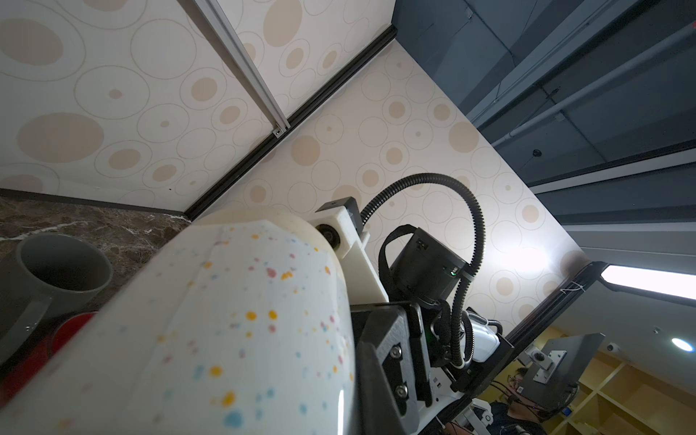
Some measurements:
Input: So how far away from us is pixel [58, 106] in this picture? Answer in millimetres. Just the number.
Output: 378
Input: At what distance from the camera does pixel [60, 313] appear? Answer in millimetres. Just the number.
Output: 250
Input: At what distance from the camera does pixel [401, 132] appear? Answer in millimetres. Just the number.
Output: 860
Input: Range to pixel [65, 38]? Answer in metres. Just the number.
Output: 0.328
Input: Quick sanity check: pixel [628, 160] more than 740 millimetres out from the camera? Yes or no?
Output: Yes
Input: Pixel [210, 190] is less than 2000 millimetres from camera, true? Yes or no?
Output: Yes
